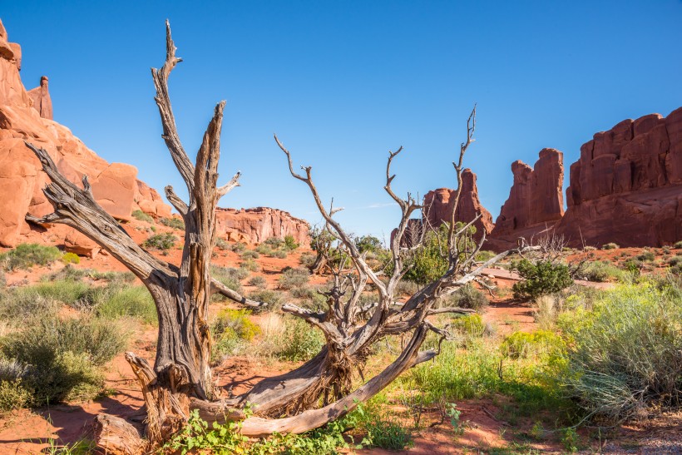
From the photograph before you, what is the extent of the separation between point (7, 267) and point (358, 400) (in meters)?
17.6

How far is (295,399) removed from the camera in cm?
365

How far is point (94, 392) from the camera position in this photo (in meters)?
4.73

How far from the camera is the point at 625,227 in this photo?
44656 mm

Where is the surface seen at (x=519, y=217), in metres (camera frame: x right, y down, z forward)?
(30.50, -1.71, 61.81)

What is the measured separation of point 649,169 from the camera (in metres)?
45.5

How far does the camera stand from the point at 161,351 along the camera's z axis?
3490mm

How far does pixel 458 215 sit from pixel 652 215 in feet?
91.8

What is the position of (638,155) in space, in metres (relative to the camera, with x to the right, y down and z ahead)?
(38.62, -9.40, 46.97)

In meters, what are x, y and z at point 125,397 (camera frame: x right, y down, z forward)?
(-2.91, 2.28, 4.87)

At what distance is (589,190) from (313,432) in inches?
2345

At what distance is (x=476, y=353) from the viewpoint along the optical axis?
6215mm

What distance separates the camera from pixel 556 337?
6.13 meters

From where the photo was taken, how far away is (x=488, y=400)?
15.8ft

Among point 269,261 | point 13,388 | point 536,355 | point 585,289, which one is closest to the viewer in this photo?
point 13,388

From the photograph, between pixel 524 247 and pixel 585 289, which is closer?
pixel 524 247

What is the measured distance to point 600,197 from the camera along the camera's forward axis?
4950 centimetres

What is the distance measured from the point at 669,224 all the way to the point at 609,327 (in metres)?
48.9

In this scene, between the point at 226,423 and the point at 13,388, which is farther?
the point at 13,388

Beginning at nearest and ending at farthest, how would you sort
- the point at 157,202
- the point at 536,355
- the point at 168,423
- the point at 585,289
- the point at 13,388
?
the point at 168,423
the point at 13,388
the point at 536,355
the point at 585,289
the point at 157,202

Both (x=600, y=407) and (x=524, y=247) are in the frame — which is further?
(x=524, y=247)

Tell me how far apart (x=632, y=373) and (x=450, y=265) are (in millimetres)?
2132

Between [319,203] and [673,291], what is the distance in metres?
6.30
